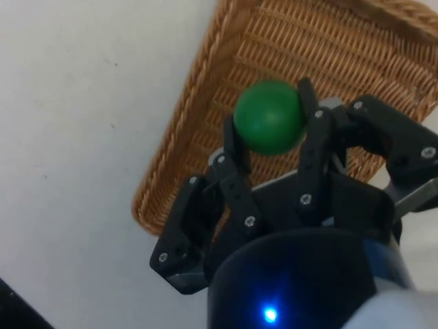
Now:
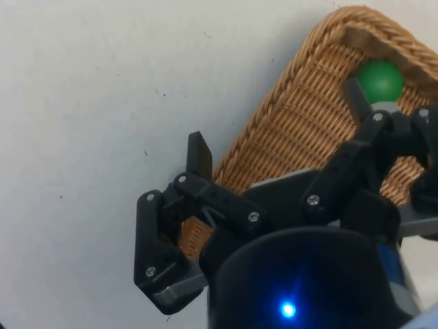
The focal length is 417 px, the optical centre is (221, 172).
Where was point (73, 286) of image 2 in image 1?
[78, 260]
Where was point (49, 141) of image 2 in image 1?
[22, 124]
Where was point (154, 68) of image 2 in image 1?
[99, 38]
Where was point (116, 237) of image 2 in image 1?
[105, 211]
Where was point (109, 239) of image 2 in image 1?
[100, 214]
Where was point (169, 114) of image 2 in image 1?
[125, 83]
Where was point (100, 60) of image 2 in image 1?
[47, 37]
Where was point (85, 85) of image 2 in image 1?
[39, 65]
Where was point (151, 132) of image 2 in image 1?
[113, 104]
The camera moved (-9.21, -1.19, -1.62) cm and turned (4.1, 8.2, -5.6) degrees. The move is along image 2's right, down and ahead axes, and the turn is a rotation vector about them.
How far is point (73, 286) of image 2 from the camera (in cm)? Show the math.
In image 1: (78, 260)
Lens distortion: small
Without the rotation = (78, 260) rotated by (-4.1, -8.2, 5.6) degrees = (-6, 280)
Shift in x = -6 − 73 = -79 px
Pixels from centre = -6 − 221 = -227 px
Depth = (focal length × move right − pixels from centre × move ahead) ÷ shift = (417 × (-9.21) − (-227) × (-1.62)) ÷ (-79) = (-3840.57 − 367.74) ÷ (-79) = -4208.31 ÷ (-79) = 53.3 cm
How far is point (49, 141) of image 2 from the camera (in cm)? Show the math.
In image 1: (22, 124)
Lens distortion: small
Without the rotation = (22, 124) rotated by (-4.1, -8.2, 5.6) degrees = (-50, 128)
Shift in x = -50 − 49 = -99 px
Pixels from centre = -50 − 221 = -271 px
Depth = (focal length × move right − pixels from centre × move ahead) ÷ shift = (417 × (-9.21) − (-271) × (-1.62)) ÷ (-99) = (-3840.57 − 439.02) ÷ (-99) = -4279.59 ÷ (-99) = 43.2 cm
